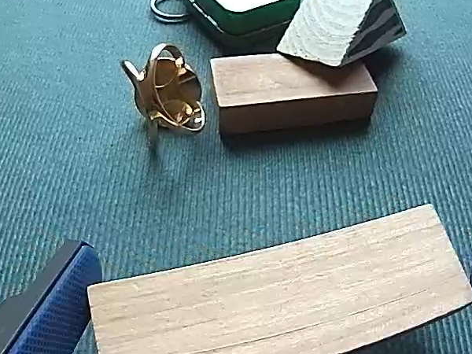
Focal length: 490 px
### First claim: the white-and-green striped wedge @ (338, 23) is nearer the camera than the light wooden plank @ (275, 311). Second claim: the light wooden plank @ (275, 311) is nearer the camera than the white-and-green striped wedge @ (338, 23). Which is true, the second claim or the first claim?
The second claim.

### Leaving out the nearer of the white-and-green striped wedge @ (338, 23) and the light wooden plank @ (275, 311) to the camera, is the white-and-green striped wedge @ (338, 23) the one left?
Yes.

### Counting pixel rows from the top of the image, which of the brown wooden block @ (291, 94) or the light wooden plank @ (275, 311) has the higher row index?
The light wooden plank.

